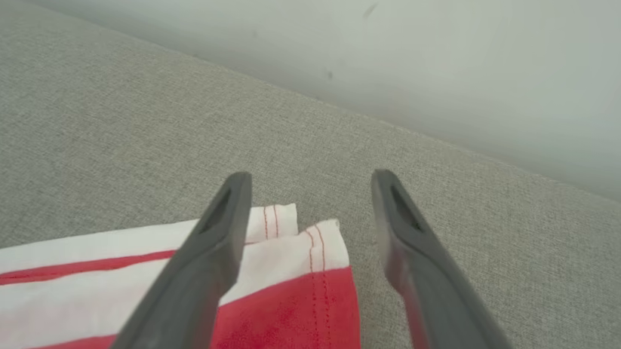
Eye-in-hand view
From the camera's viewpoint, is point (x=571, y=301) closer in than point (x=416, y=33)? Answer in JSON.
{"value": true}

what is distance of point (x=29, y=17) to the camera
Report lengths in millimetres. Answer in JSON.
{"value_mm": 301}

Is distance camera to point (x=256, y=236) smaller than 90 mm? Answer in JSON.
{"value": false}

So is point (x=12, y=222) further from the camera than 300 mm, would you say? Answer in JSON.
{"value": false}

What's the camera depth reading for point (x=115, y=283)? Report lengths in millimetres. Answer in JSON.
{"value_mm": 174}

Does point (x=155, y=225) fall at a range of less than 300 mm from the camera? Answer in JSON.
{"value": true}

